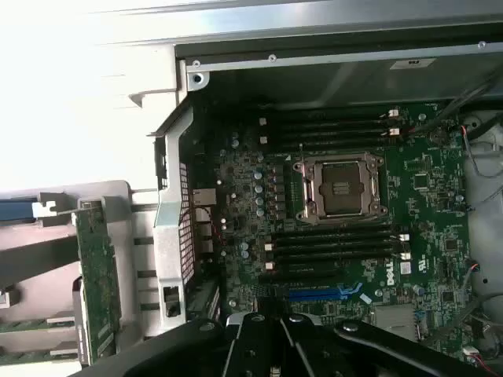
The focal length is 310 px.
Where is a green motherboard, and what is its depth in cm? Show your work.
Position in the image: (387, 266)
Edges: (214, 236), (466, 219)
Span in pixels = sqrt((466 - 214)^2 + (236 - 219)^2) = 253 px
Actual span: about 28.7 cm
Depth = focal length * actual span / span in pixels = 310 * 28.7 / 253 = 35.2 cm
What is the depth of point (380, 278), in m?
0.348
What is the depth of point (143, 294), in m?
0.368
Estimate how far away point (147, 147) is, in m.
0.369
